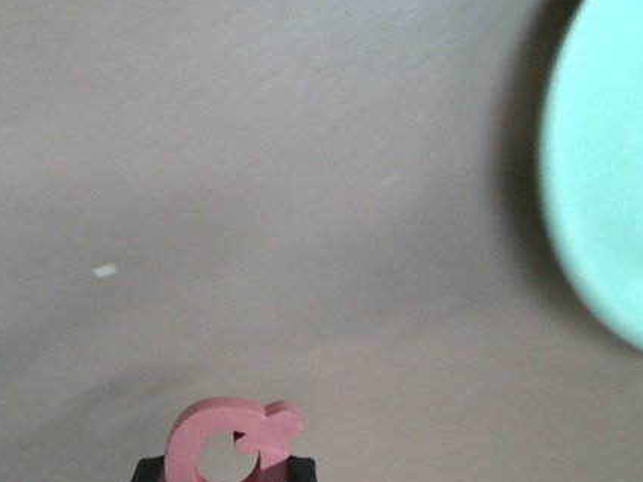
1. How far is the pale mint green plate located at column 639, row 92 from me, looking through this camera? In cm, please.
roughly 25.6 cm
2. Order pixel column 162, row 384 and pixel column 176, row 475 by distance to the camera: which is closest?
pixel column 176, row 475
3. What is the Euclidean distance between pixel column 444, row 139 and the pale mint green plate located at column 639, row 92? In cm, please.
roughly 8.3 cm
